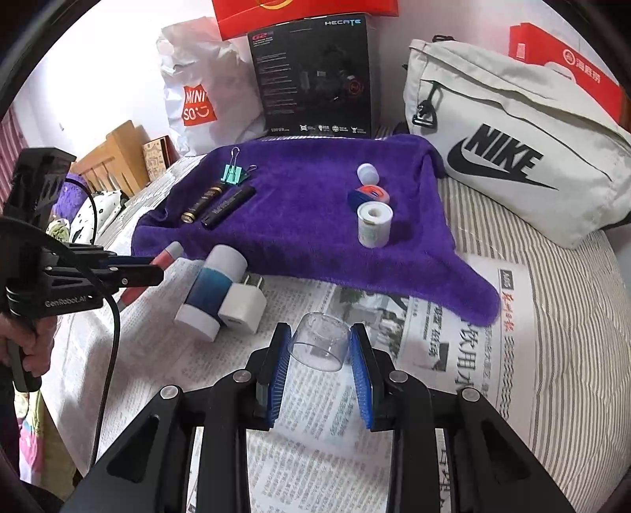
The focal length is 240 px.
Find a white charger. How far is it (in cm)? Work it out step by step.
Pixel: (244, 305)
Edges: (226, 295), (264, 310)
Size in the image = √((264 - 226)² + (310 - 295)²) = 41 px
True size ≈ 3.1 cm
Distance = focal length × true size / size in the image = 240 × 3.1 / 41 = 18.1 cm
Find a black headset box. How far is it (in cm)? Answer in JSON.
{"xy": [316, 68], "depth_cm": 30.0}
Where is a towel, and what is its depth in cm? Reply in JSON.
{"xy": [296, 229], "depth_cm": 24.0}
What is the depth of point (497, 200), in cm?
23.9
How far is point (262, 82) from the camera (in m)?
0.343
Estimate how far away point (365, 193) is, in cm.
23.1
